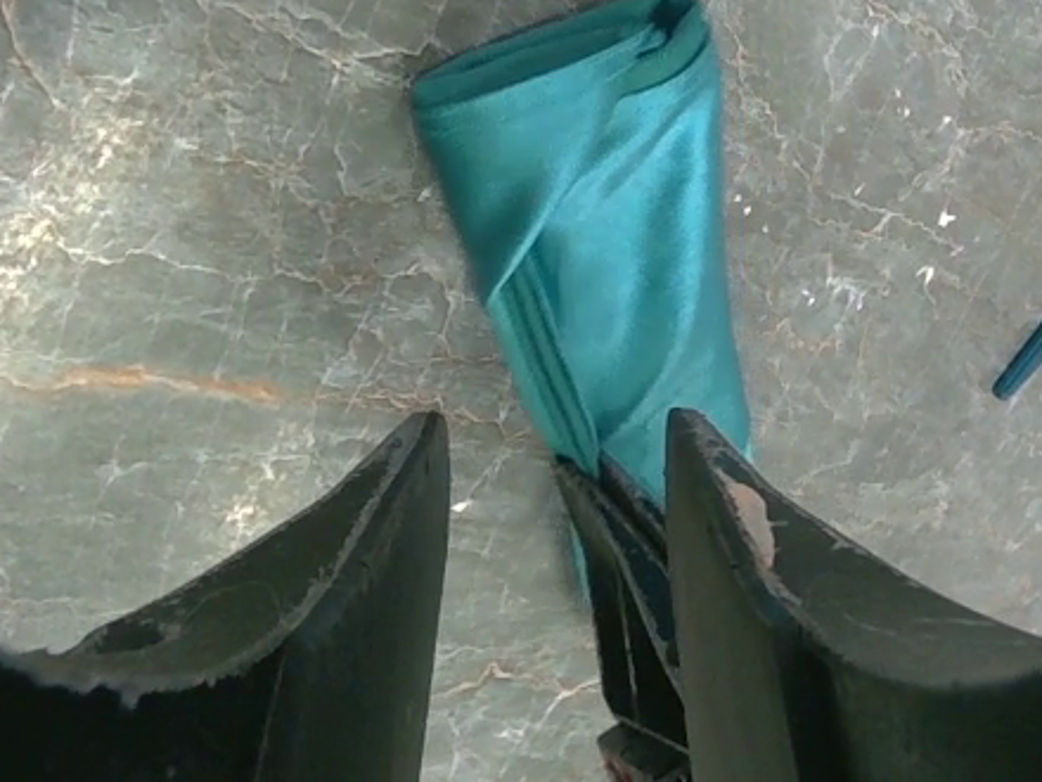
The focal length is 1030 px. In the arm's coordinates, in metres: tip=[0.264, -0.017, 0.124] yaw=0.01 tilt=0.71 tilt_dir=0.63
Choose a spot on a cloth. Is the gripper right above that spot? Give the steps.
Cloth: at (567, 117)
Where the gripper would land: (260, 184)
Gap right in the image ≈ 0.073 m
Gap up in the image ≈ 0.006 m
Image right, in the arm's axes = (cos(yaw), sin(yaw)) = (cos(0.01), sin(0.01)) = (1.000, 0.010)
Image up, in the arm's axes = (-sin(yaw), cos(yaw)) = (-0.010, 1.000)
Move = gap right · image right + gap up · image up = 0.073 · (1.000, 0.010) + 0.006 · (-0.010, 1.000) = (0.073, 0.007) m
Target = tip + move = (0.264, -0.017) + (0.073, 0.007) = (0.337, -0.010) m
Distance to move = √(0.073² + 0.007²) = 0.073 m
Lined up (within 0.02 m)? 0.073 ≥ 0.02, so no
